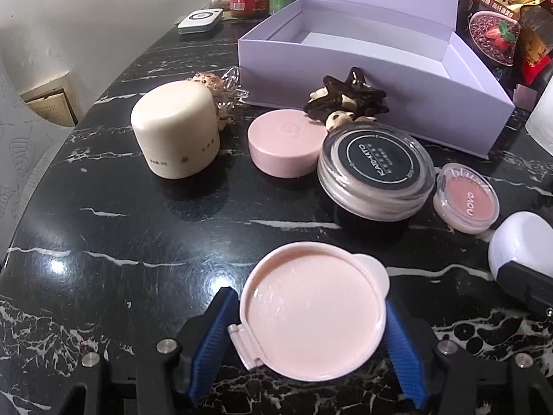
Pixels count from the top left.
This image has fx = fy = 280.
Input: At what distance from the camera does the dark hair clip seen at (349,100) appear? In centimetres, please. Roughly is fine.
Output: approx. 17 centimetres
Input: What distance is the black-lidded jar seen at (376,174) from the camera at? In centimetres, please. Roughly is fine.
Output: approx. 14 centimetres
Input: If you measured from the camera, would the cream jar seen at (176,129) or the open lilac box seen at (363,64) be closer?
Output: the cream jar
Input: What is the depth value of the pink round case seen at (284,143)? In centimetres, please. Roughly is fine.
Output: approx. 16 centimetres
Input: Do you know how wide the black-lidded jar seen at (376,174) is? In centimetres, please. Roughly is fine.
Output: approx. 6 centimetres
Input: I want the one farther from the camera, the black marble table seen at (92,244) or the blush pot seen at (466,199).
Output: the blush pot
